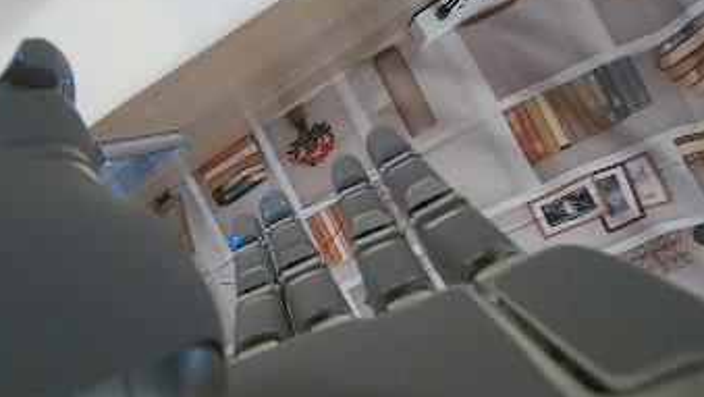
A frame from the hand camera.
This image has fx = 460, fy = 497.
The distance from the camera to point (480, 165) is 912 mm.
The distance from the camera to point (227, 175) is 918 mm.
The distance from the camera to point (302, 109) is 910 mm.
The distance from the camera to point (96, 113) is 362 mm.
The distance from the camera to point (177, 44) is 344 mm.
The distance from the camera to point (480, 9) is 910 mm.
